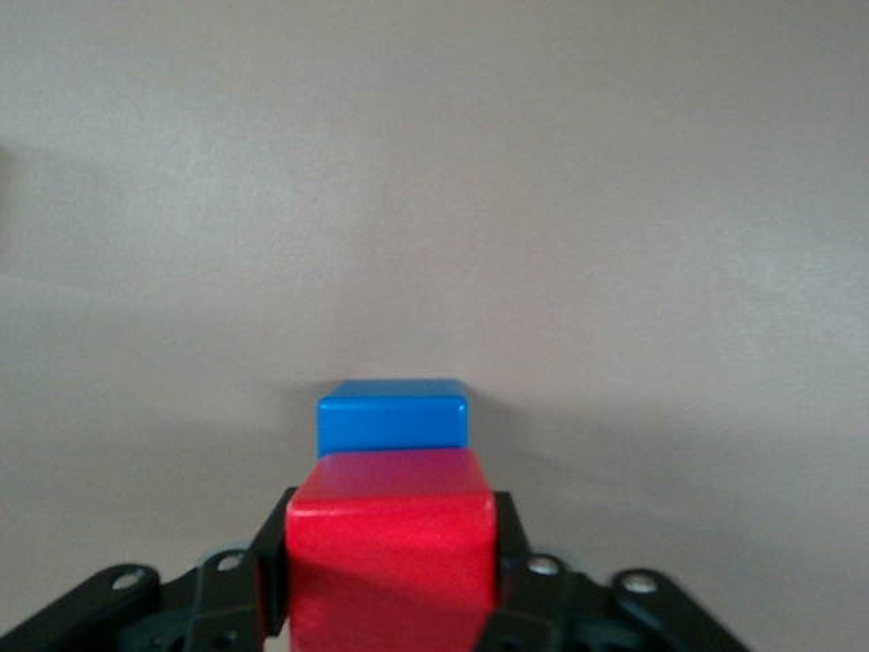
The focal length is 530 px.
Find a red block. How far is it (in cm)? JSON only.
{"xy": [390, 529], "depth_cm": 12.7}
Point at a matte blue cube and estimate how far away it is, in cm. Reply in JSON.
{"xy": [367, 414], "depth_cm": 17.0}
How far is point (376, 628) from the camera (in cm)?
12.8
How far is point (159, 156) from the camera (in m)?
0.21
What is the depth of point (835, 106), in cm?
21.3
